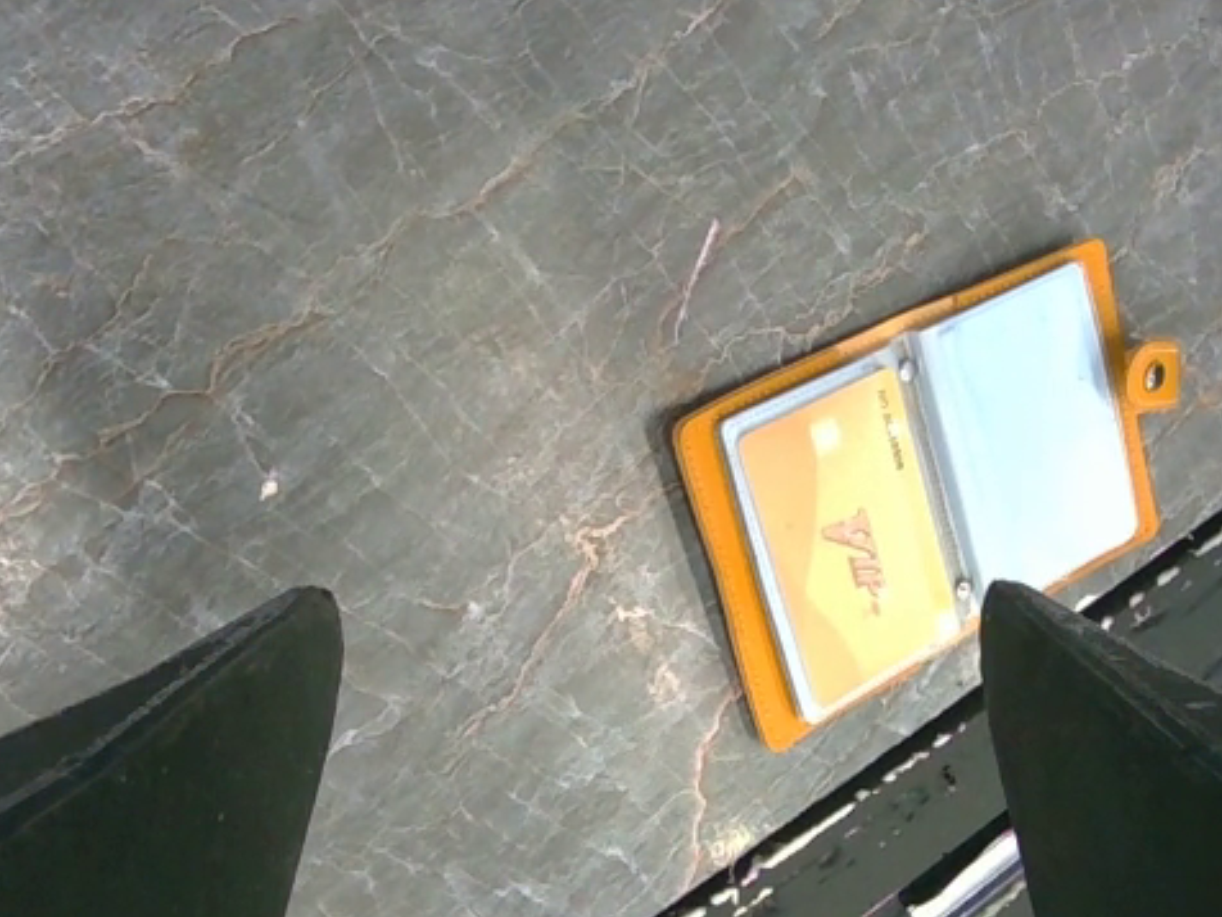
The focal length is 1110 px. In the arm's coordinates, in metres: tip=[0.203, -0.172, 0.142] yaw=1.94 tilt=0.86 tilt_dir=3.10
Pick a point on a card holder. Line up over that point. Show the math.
Card holder: pixel (910, 491)
Spot straight below the gripper: (426, 482)
Offset right in the image ≈ 0.139 m
Offset up in the image ≈ -0.010 m
Image right, in the arm's axes = (cos(yaw), sin(yaw)) = (cos(1.94), sin(1.94)) = (-0.361, 0.933)
Image up, in the arm's axes = (-sin(yaw), cos(yaw)) = (-0.933, -0.361)
Move = offset right × image right + offset up × image up = 0.139 × (-0.361, 0.933) + (-0.010) × (-0.933, -0.361) = (-0.041, 0.133) m
Goal = tip + move = (0.203, -0.172) + (-0.041, 0.133) = (0.162, -0.039) m
Distance to move = √((-0.041)² + 0.133²) = 0.139 m
Lined up to begin with (within 0.02 m)? 0.139 ≥ 0.02, so no
